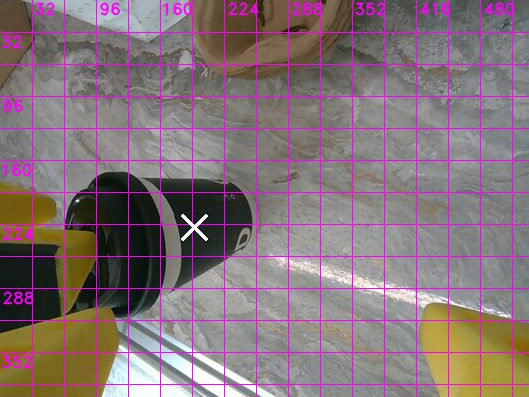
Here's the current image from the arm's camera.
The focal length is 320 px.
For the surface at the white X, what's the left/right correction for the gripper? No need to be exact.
Left: 0.04m.
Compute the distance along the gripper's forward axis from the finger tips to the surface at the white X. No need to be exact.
0.10m.
